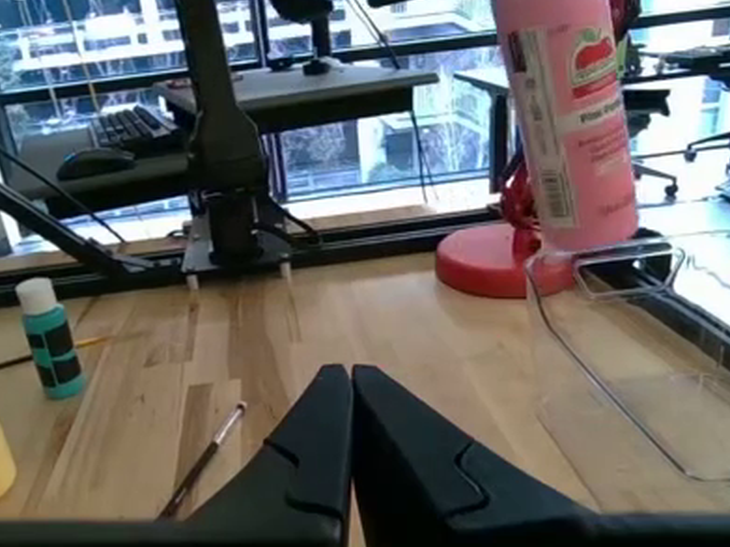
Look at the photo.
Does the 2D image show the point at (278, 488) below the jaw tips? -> Yes.
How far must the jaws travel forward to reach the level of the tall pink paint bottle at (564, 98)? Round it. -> 20 centimeters forward.
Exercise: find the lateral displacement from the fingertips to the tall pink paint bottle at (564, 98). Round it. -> Best guess: 11 centimeters to the right.
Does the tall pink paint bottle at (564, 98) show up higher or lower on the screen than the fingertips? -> In the shot, the tall pink paint bottle at (564, 98) appears higher than the fingertips.
